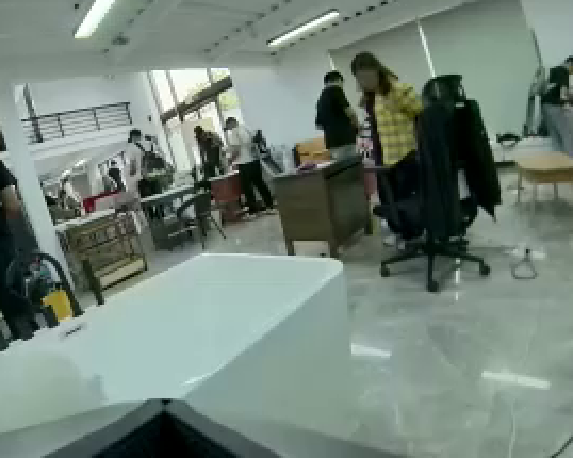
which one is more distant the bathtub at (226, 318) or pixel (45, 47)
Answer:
It would be pixel (45, 47).
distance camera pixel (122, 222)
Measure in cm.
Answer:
It's 333.7 cm away.
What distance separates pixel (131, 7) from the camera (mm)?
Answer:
It's roughly 2742 mm from the lens.
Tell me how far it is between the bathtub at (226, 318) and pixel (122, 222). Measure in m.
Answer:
Roughly 2.649 m in a straight line.
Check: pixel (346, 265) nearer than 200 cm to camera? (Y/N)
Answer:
N
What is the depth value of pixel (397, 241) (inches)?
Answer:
102.5 in.
